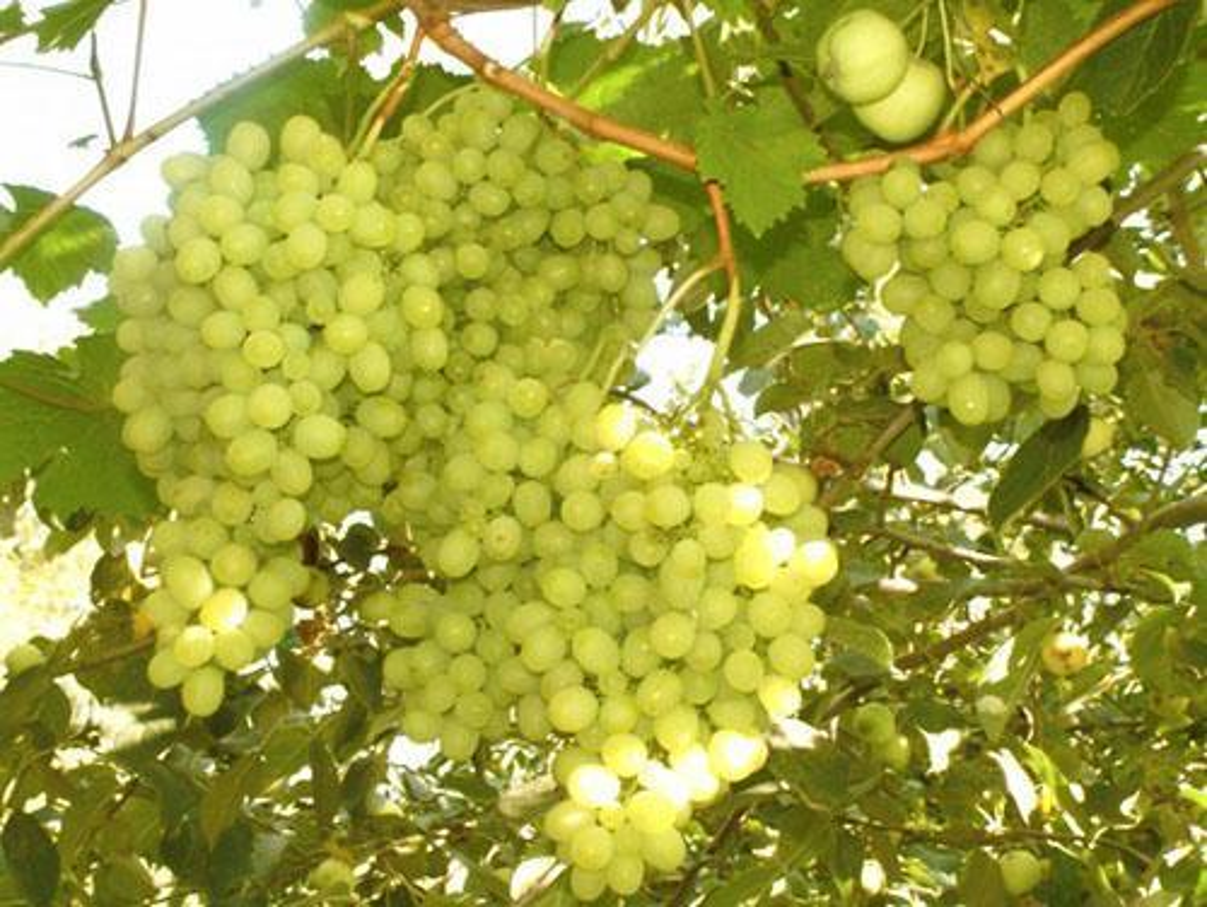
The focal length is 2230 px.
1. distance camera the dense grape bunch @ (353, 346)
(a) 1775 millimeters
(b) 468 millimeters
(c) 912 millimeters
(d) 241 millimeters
(c) 912 millimeters
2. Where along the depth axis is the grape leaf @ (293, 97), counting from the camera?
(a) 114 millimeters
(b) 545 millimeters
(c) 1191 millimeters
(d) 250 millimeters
(c) 1191 millimeters
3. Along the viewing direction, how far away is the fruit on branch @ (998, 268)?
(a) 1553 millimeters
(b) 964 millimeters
(b) 964 millimeters
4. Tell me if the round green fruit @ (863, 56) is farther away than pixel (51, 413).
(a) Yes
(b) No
(b) No
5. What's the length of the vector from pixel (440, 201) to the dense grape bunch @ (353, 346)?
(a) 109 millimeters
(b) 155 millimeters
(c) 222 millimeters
(a) 109 millimeters
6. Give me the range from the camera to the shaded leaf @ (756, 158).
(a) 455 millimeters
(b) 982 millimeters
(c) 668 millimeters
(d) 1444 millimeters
(b) 982 millimeters
